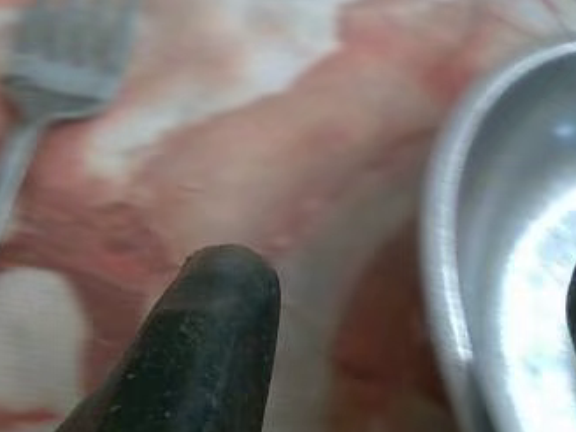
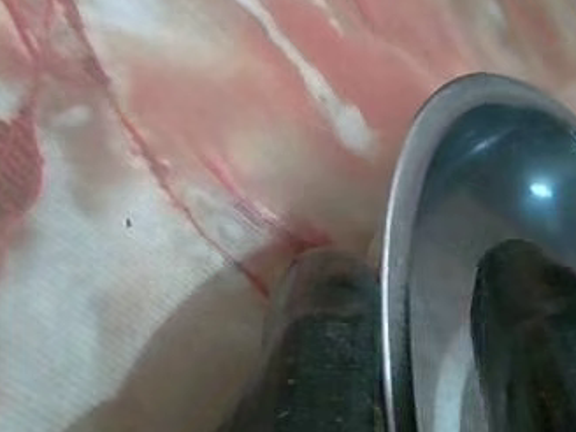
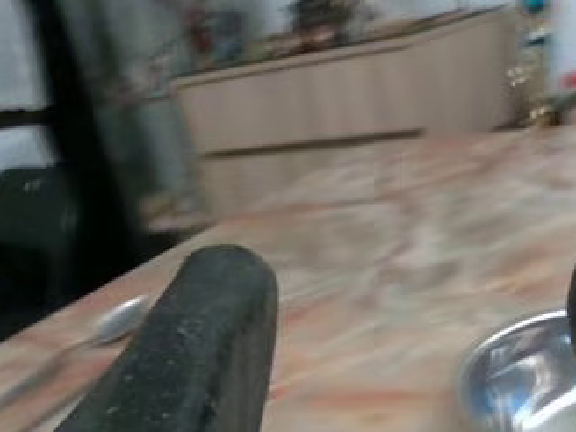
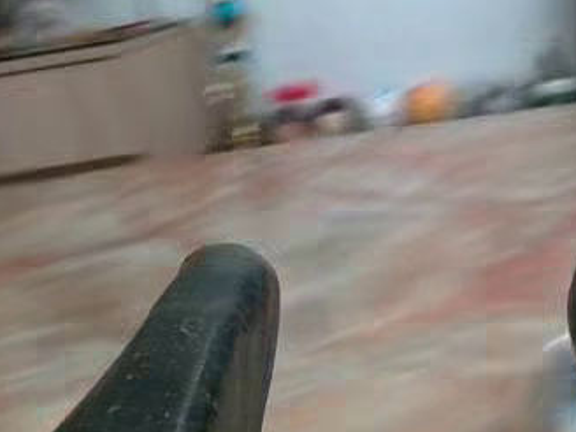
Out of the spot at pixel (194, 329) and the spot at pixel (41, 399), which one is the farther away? spot at pixel (41, 399)
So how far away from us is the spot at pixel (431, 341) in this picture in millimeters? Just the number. 432
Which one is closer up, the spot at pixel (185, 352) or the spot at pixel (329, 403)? spot at pixel (185, 352)
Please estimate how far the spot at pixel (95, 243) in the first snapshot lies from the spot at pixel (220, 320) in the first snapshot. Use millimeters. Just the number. 72
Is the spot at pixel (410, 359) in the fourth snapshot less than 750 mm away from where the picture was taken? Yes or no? Yes
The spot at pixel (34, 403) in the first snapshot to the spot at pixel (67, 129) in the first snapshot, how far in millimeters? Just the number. 64
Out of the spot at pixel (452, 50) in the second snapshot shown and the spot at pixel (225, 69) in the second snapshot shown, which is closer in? spot at pixel (225, 69) in the second snapshot shown
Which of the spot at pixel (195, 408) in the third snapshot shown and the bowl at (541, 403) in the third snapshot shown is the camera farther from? bowl at (541, 403) in the third snapshot shown
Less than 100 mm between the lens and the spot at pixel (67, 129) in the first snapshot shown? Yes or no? No
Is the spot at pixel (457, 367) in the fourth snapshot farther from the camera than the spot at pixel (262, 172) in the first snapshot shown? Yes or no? Yes
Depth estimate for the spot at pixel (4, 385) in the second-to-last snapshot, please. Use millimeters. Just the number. 585
